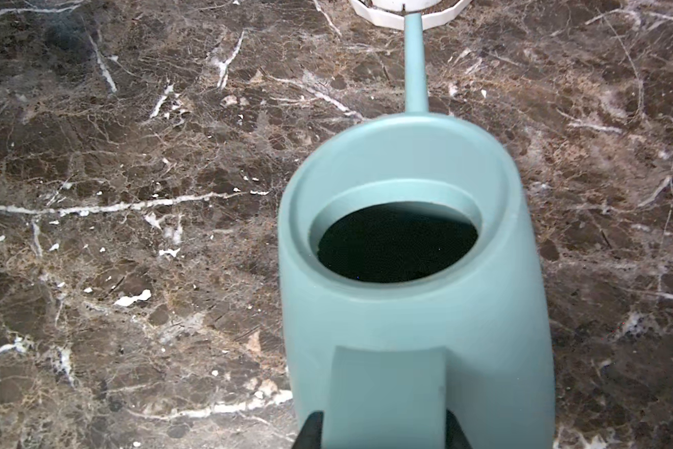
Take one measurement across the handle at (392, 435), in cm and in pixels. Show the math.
Physical span ≈ 2.5 cm
Opposite edges: (323, 434), (445, 436)
Apparent span = sqrt((445 - 323)^2 + (436 - 434)^2) = 122 px
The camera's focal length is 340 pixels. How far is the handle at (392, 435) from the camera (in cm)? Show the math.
Distance from the camera = focal length * physical span / apparent span = 340 * 2.5 / 122 = 7.0 cm
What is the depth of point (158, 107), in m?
0.349
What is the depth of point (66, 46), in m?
0.377
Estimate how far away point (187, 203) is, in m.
0.317
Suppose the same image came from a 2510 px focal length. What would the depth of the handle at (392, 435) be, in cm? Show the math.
Distance from the camera = focal length * physical span / apparent span = 2510 * 2.5 / 122 = 51.4 cm
